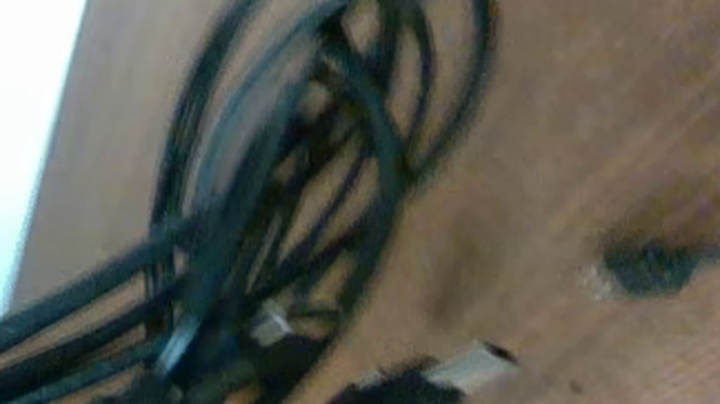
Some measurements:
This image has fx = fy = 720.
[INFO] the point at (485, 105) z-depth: 26.0 cm.
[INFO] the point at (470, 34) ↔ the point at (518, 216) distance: 6.6 cm.
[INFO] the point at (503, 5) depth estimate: 25.4 cm.
